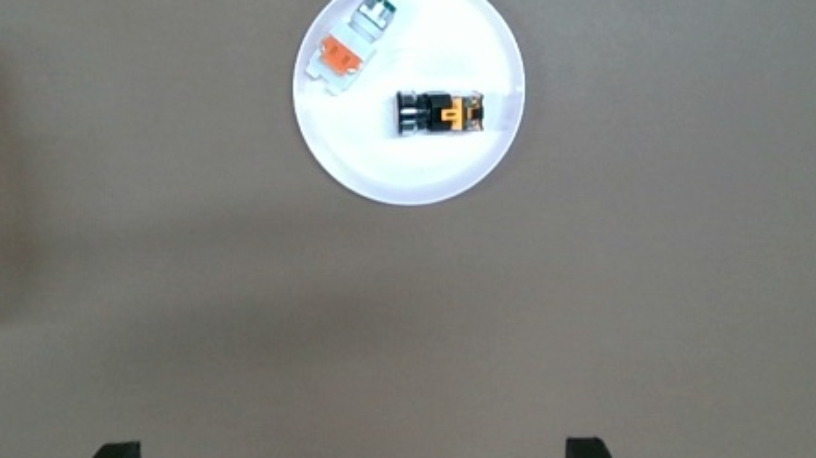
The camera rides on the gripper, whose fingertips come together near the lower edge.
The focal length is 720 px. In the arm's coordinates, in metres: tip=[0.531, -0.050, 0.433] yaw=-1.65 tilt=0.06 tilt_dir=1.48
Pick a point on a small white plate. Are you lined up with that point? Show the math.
Small white plate: at (416, 167)
Spot straight below the gripper: (413, 205)
Offset right in the picture ≈ 0.003 m
Offset up in the picture ≈ 0.030 m
Picture right, in the arm's axes = (cos(yaw), sin(yaw)) = (cos(-1.65), sin(-1.65)) = (-0.079, -0.997)
Picture up, in the arm's axes = (-sin(yaw), cos(yaw)) = (0.997, -0.079)
Move = offset right * picture right + offset up * picture up = 0.003 * (-0.079, -0.997) + 0.030 * (0.997, -0.079) = (0.030, -0.005) m
New position = tip + move = (0.531, -0.050) + (0.030, -0.005) = (0.561, -0.055) m
Length of the move = sqrt(0.030^2 + (-0.005)^2) = 0.030 m
Lined up (within 0.02 m)? 0.030 >= 0.02, so no
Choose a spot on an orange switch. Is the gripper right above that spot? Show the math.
Orange switch: at (442, 110)
Spot straight below the gripper: (413, 205)
Offset right in the picture ≈ 0.024 m
Offset up in the picture ≈ 0.077 m
Picture right, in the arm's axes = (cos(yaw), sin(yaw)) = (cos(-1.65), sin(-1.65)) = (-0.079, -0.997)
Picture up, in the arm's axes = (-sin(yaw), cos(yaw)) = (0.997, -0.079)
Move = offset right * picture right + offset up * picture up = 0.024 * (-0.079, -0.997) + 0.077 * (0.997, -0.079) = (0.075, -0.030) m
New position = tip + move = (0.531, -0.050) + (0.075, -0.030) = (0.606, -0.080) m
Length of the move = sqrt(0.075^2 + (-0.030)^2) = 0.081 m
Lined up (within 0.02 m)? 0.081 >= 0.02, so no
